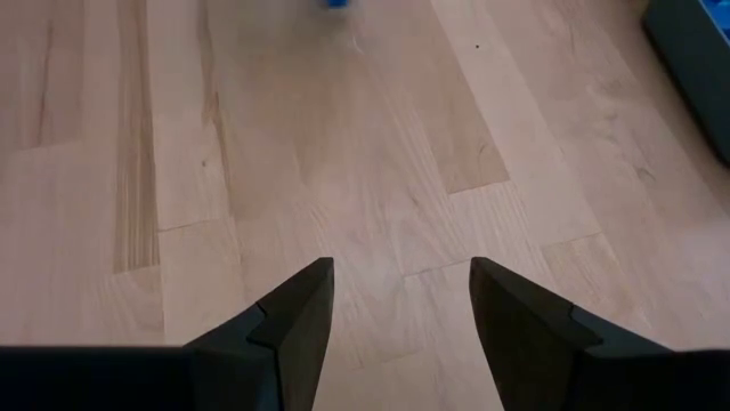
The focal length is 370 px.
* **point [75, 41] z-depth:** 29 cm
* **estimated depth of point [29, 160]:** 25 cm
* **3D distance between point [143, 343] and point [469, 53]:** 31 cm
